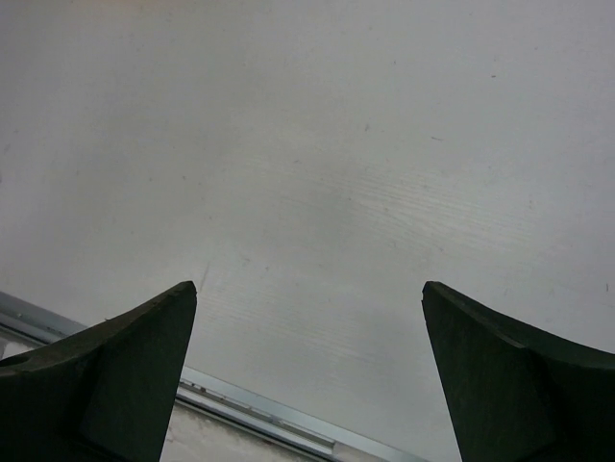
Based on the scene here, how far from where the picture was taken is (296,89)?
35.8 cm

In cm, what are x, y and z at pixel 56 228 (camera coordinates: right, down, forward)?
(-26.9, -0.5, 39.3)

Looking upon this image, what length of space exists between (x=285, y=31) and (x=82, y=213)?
27.7cm

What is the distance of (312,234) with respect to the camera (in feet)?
1.141

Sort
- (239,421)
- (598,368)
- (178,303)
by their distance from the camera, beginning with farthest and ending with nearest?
(239,421) → (178,303) → (598,368)

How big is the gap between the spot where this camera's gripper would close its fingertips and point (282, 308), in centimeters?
20.7

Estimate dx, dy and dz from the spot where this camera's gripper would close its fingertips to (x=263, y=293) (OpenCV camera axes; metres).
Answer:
(-0.043, 0.032, 0.204)

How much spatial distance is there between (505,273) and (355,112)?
0.194 meters

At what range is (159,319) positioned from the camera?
0.375 ft

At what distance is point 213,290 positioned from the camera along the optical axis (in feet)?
1.184

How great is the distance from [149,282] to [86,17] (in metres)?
0.292

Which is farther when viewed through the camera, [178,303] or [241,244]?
[241,244]

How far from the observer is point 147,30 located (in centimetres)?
38.8

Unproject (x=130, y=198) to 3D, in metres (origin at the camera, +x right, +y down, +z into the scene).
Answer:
(-0.184, -0.035, 0.381)

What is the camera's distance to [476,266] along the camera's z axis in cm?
32.3

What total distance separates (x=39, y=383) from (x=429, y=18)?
0.386 m

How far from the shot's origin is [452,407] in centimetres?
11.9

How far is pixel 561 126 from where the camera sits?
318 millimetres

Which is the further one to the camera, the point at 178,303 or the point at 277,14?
the point at 277,14

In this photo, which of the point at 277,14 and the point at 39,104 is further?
the point at 39,104

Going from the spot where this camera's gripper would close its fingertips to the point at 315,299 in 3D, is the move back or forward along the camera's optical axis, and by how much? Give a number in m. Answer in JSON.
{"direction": "forward", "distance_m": 0.196}

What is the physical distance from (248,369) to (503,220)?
0.263m

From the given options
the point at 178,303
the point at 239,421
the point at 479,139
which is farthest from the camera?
the point at 239,421

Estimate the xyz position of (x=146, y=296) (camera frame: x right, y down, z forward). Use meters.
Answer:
(-0.164, 0.063, 0.372)

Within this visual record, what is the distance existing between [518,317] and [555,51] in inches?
9.05

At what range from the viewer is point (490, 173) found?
0.325 metres

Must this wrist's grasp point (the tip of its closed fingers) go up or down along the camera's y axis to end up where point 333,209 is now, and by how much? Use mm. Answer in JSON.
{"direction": "up", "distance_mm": 45}
